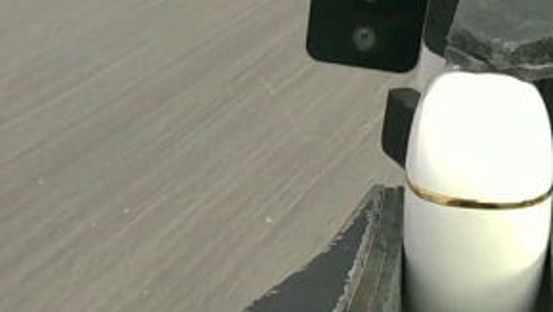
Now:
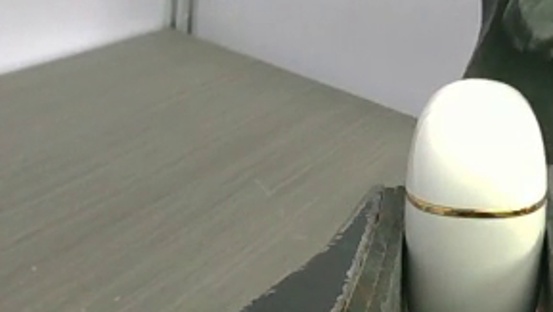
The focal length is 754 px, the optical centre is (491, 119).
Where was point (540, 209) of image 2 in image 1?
moved
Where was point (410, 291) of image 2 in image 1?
on the gripper
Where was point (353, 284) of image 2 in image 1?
on the gripper
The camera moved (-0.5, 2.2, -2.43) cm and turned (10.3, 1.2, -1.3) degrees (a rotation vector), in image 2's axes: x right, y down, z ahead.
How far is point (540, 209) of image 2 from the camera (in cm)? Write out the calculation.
Match in image 1: it moved, so can't triangulate
Estimated depth: about 11.6 cm
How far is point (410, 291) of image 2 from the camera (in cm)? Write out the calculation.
Match in image 1: it moves with the camera, so can't triangulate
Estimated depth: about 11.6 cm
